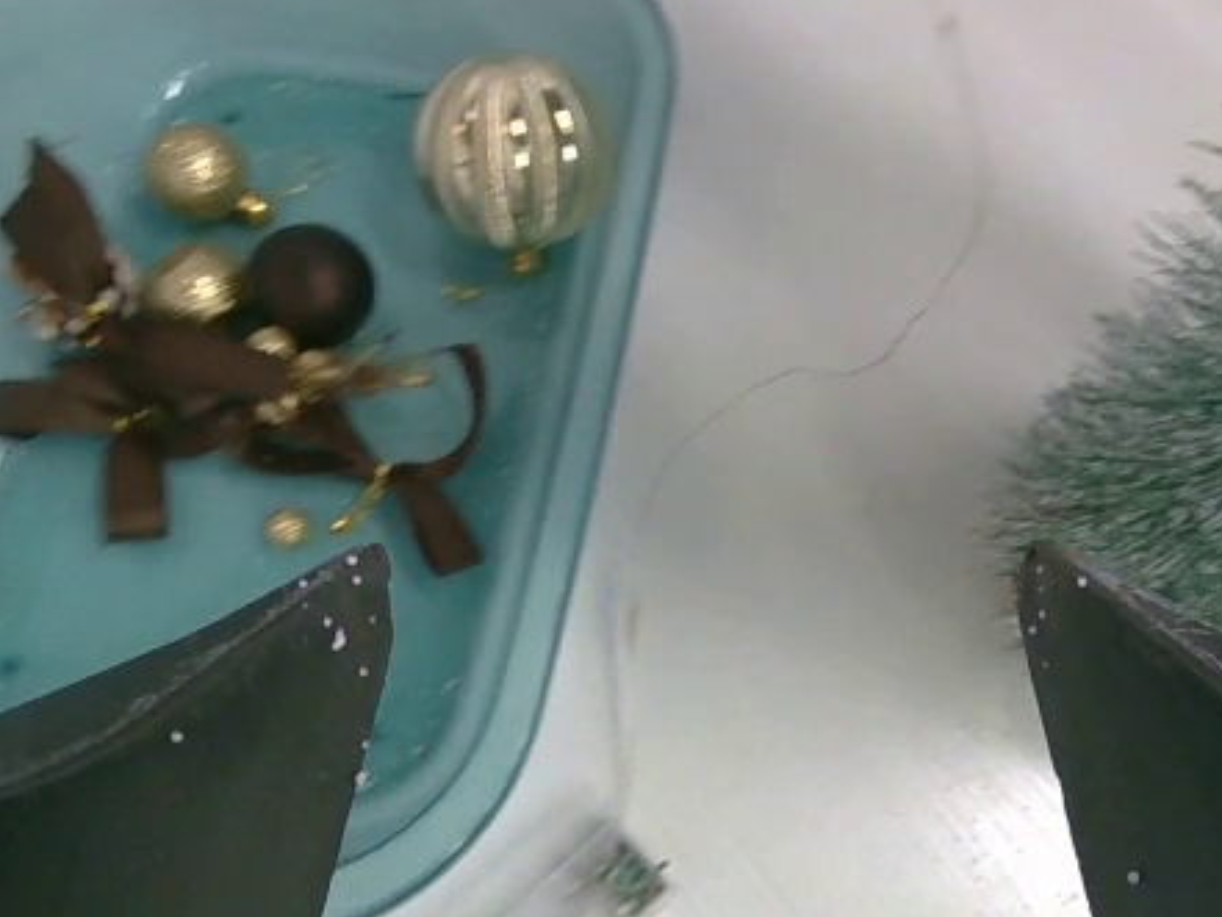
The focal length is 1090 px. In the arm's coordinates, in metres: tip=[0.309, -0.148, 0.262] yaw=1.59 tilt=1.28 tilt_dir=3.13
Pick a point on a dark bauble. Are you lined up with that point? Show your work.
Dark bauble: pixel (308, 278)
Where the gripper would land, going straight down: (650, 766)
Gap right in the image ≈ -0.128 m
Gap up in the image ≈ 0.165 m
Image right, in the arm's axes = (cos(yaw), sin(yaw)) = (cos(1.59), sin(1.59)) = (-0.019, 1.000)
Image up, in the arm's axes = (-sin(yaw), cos(yaw)) = (-1.000, -0.019)
Move = gap right × image right + gap up × image up = -0.128 × (-0.019, 1.000) + 0.165 × (-1.000, -0.019) = (-0.163, -0.131) m
Goal = tip + move = (0.309, -0.148) + (-0.163, -0.131) = (0.146, -0.279) m
Length of the move = √((-0.163)² + (-0.131)²) = 0.209 m
Lined up (within 0.02 m)? 0.209 ≥ 0.02, so no
